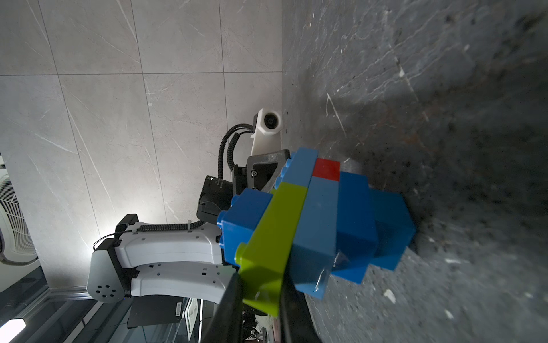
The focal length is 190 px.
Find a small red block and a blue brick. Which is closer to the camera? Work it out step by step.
Small red block: at (326, 167), depth: about 14.1 cm
Blue brick: at (312, 250), depth: about 8.2 cm
Comparison: 8.2 < 14.1
Closer to the camera: blue brick
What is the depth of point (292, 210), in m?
0.103
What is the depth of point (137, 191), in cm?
65.0
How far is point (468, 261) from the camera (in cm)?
8.7
